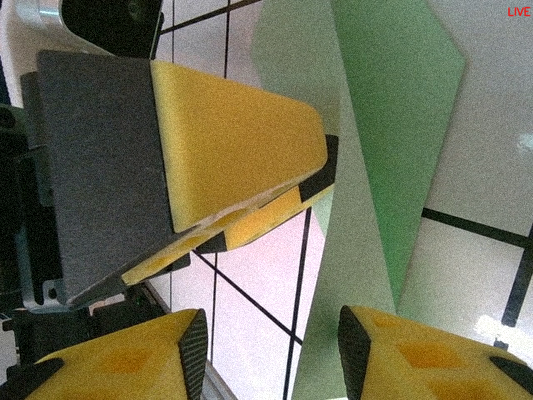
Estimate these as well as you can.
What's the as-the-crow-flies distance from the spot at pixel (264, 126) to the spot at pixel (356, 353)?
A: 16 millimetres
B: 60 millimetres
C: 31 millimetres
B
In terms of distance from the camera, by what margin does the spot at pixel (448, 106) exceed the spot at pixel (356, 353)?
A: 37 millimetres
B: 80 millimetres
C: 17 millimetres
A
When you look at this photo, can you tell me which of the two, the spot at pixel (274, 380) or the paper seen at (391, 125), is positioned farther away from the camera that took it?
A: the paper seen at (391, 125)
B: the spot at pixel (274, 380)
B
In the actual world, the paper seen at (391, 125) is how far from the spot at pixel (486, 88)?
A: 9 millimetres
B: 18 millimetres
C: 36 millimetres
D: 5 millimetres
C
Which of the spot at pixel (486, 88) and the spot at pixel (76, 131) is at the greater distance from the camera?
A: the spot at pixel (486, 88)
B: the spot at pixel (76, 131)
A
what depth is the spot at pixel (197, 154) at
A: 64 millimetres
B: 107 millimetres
A
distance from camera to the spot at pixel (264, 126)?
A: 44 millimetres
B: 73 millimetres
B
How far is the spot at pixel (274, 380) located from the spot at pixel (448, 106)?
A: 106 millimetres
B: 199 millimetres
B
